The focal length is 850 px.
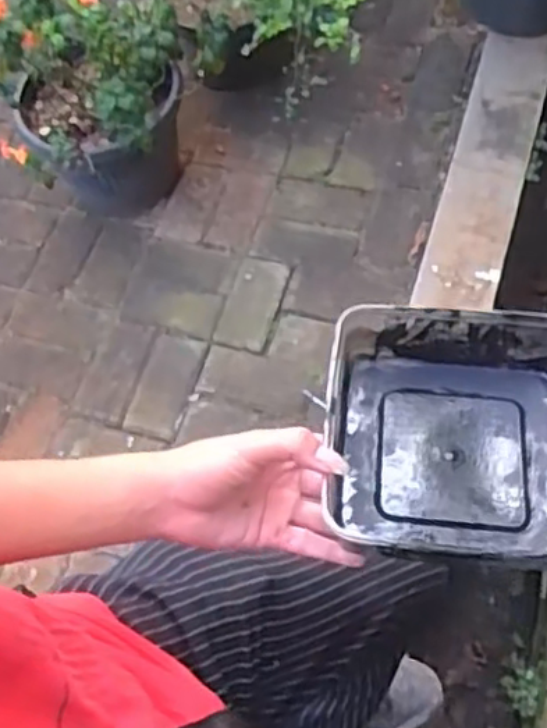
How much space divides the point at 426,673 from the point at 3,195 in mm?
1311

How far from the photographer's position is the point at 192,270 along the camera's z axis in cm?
170.7

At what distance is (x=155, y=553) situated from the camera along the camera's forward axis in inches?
25.93

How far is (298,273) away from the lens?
1704mm

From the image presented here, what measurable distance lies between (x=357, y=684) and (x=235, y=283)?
0.980 metres

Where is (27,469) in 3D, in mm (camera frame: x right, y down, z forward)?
(-145, 62, 496)

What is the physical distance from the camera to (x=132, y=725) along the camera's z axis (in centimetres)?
46.0

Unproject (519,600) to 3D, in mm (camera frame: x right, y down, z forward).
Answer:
(525, 505, 1852)

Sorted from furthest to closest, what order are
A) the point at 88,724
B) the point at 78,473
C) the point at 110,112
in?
the point at 110,112
the point at 78,473
the point at 88,724

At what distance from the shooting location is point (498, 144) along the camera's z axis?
1562 mm

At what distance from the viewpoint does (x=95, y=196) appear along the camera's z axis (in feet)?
6.006

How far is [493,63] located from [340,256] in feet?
1.601

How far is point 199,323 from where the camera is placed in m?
1.663

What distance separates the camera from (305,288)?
1688 millimetres

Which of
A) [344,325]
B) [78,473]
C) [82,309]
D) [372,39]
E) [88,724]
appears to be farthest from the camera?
[372,39]

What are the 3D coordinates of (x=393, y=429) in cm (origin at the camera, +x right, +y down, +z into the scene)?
(7.9, 4.3, 56.8)

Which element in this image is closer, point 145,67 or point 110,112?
point 110,112

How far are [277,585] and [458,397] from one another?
205 millimetres

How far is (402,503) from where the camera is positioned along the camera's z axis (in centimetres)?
53.9

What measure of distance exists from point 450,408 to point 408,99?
4.852 feet

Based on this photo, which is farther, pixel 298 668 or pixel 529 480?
pixel 298 668

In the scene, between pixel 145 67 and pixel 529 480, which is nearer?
pixel 529 480

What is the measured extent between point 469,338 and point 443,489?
100 mm
